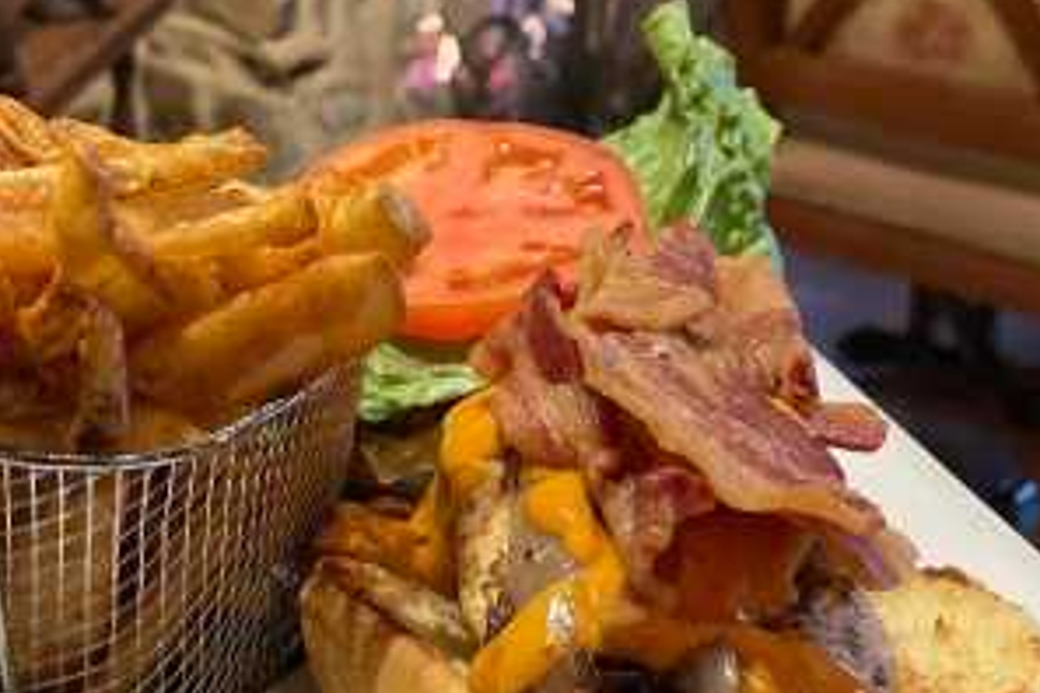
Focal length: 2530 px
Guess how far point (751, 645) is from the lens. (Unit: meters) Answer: 0.384 meters.
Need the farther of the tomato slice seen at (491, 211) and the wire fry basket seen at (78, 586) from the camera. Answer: The tomato slice.
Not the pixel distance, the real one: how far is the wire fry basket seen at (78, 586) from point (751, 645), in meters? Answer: 0.105 meters.
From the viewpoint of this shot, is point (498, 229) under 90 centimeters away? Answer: Yep.
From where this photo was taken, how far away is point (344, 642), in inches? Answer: 16.5 inches.
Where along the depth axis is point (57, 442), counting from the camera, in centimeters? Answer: 40.1 centimeters.
